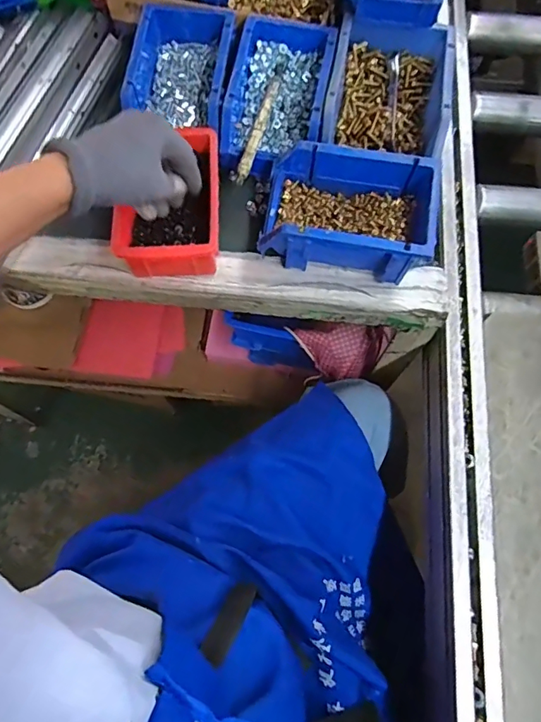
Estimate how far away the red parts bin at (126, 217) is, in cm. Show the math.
Opposite edges: (180, 129), (179, 276)
Actual size ≈ 14.8 cm
Size in the image = sqrt((180 - 179)^2 + (276 - 129)^2) = 147 px
Focal length ≈ 470 px
Distance from the camera = focal length * actual size / size in the image = 470 * 14.8 / 147 = 47.3 cm
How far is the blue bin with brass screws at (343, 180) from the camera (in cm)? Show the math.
Opposite edges: (268, 202), (437, 224)
Actual size ≈ 16.8 cm
Size in the image = sqrt((437 - 268)^2 + (224 - 202)^2) = 170 px
Distance from the camera = focal length * actual size / size in the image = 470 * 16.8 / 170 = 46.4 cm
